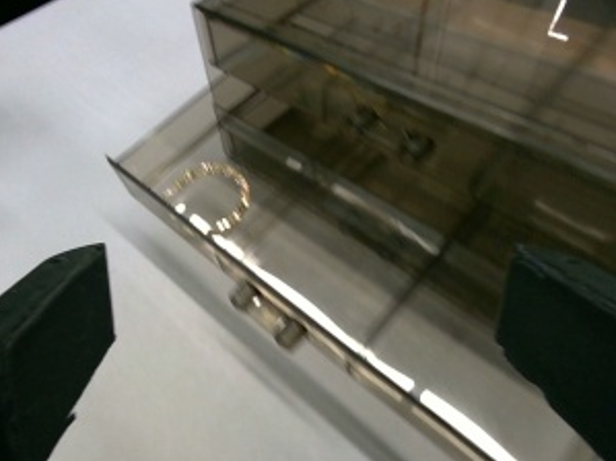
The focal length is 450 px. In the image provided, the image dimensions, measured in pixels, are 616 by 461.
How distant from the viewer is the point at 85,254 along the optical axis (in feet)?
0.264

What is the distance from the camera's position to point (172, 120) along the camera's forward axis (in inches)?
8.93

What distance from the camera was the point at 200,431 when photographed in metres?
0.196

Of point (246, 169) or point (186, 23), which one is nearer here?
point (246, 169)

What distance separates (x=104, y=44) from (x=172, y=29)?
6.4 cm

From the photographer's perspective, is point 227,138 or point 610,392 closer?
point 610,392

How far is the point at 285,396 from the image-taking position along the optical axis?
0.205 m

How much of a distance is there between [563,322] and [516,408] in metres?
0.144

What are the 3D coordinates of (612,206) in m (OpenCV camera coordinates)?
(0.089, -0.007, 0.140)

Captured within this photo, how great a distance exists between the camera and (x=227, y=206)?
0.274m

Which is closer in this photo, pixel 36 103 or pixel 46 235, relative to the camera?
pixel 46 235

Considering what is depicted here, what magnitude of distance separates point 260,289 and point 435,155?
0.083 meters

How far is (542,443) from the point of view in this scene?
19.3cm

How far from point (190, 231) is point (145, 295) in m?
0.067

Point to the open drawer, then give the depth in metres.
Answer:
[270,264], 0.248 metres

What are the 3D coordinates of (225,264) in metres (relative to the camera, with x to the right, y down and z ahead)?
(-0.035, 0.015, 0.189)

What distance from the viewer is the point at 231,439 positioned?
0.635ft

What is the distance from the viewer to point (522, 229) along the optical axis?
0.559ft
